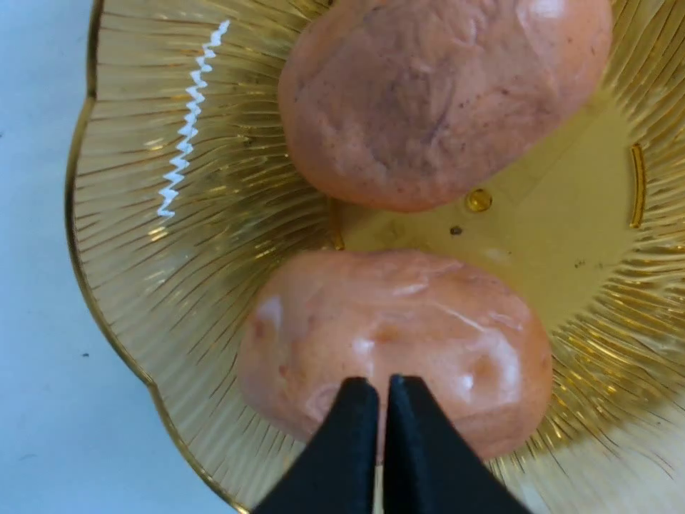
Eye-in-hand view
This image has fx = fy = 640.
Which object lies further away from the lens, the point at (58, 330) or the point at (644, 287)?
The point at (58, 330)
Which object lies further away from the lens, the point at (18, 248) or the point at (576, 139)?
The point at (18, 248)
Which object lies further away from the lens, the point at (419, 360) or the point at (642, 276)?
The point at (642, 276)
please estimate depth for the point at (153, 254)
206 mm
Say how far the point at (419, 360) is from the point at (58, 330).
154 mm
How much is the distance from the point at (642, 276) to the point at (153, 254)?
158 mm
